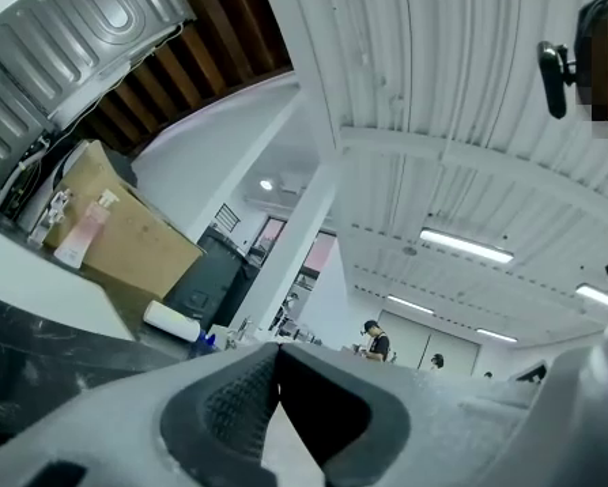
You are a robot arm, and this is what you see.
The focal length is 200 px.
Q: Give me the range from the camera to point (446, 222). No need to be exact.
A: Around 2.5 m.
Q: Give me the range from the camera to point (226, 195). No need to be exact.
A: Around 1.2 m.
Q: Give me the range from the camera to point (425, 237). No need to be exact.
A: Around 2.4 m.
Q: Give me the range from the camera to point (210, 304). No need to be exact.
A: Around 1.4 m.
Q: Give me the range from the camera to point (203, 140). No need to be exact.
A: Around 1.5 m.
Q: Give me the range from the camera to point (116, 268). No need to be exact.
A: Around 0.5 m.
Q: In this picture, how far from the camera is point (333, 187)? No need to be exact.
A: Looks like 2.1 m.
